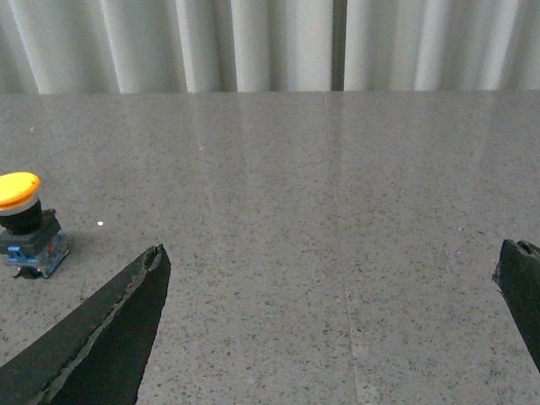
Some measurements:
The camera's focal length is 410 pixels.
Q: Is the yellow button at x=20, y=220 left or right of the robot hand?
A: left
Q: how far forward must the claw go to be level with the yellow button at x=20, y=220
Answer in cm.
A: 15.5
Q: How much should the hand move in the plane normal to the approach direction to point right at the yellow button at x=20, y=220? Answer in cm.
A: left: 20.1, down: 11.1
